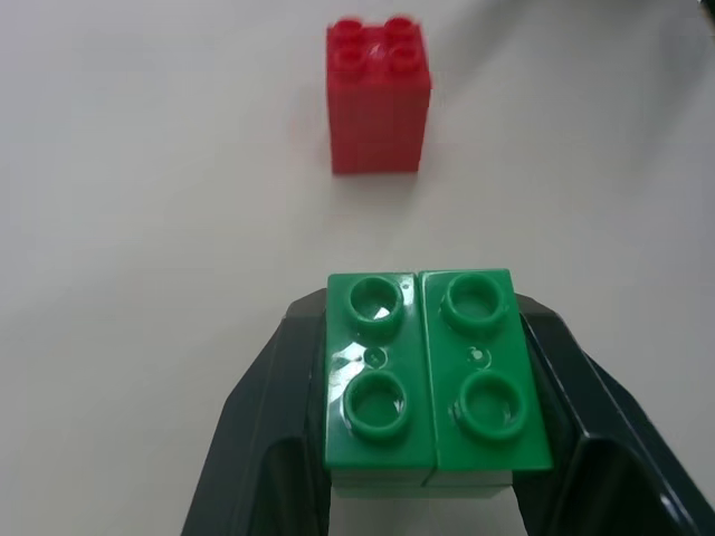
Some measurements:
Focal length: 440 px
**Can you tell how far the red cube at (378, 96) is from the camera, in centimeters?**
about 13.3 cm

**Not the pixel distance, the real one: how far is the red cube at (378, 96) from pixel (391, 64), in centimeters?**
about 1.0 cm

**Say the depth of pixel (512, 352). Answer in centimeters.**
about 7.0 cm

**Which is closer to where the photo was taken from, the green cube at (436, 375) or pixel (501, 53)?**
the green cube at (436, 375)

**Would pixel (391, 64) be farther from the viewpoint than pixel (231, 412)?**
yes

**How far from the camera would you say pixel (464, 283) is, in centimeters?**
about 7.5 cm

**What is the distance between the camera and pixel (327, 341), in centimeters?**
about 7.3 cm

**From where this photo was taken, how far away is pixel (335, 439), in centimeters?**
about 6.5 cm

